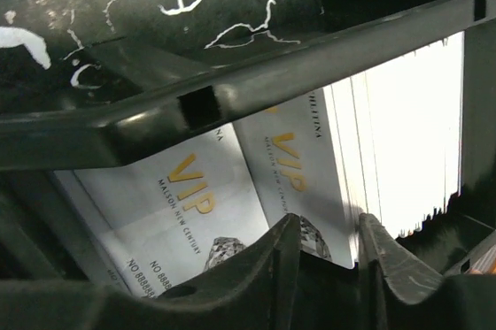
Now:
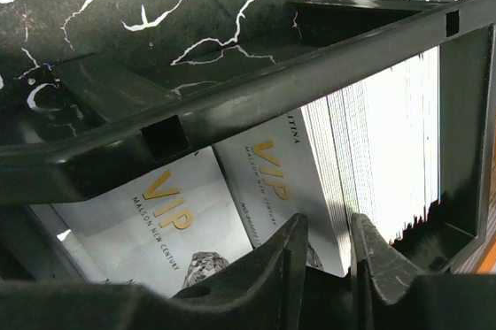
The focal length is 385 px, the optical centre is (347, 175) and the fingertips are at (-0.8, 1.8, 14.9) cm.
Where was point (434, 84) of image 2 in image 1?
[457, 72]
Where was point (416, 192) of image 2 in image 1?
[436, 182]
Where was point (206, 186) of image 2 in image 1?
[229, 171]
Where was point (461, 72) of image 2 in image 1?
[485, 61]
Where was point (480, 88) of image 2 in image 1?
out of view
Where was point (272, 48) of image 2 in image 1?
[299, 33]
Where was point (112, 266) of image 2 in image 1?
[137, 247]
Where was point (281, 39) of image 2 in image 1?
[307, 25]
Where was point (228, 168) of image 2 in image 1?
[248, 157]
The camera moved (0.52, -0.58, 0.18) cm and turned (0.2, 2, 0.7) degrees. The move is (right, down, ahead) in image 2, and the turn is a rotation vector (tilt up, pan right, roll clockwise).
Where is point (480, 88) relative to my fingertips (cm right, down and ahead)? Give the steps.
In image 1: out of view, so can't triangulate
Depth by eye ≈ 14.0 cm
Right of the camera = (x - centre x) × depth / focal length = (480 - 347) × 14.0 / 385 = 4.8 cm
Down from the camera = (y - centre y) × depth / focal length = (88 - 175) × 14.0 / 385 = -3.2 cm
From the fingertips = (right, down, depth) - fingertips = (4.8, -3.2, 14.0) - (-0.8, 1.8, 14.9) = (5.6, -5.0, -0.9) cm
If I closed now, would that point be between the fingertips? no
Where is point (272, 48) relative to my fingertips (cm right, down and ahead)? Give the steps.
In image 1: (299, 33)
Lens distortion: small
Corrected for the turn = (299, 33) rotated by (-0.2, -2, -0.7) degrees = (284, 34)
Shift in y = 34 - 48 = -14 px
Pixels from centre = 34 - 175 = -141 px
Depth = (focal length × move down - pixels from centre × move ahead) / shift = (385 × (-0.58) - (-141) × 0.18) / (-14) = (-223.3 - (-25.38)) / (-14) = -197.92 / (-14) = 14.1 cm
Right of the camera = (x - centre x) × depth / focal length = (272 - 347) × 14.1 / 385 = -2.7 cm
Down from the camera = (y - centre y) × depth / focal length = (48 - 175) × 14.1 / 385 = -4.7 cm
From the fingertips = (right, down, depth) - fingertips = (-2.7, -4.7, 14.1) - (-0.8, 1.8, 14.9) = (-1.9, -6.5, -0.8) cm
If I closed now, would that point be between the fingertips? no
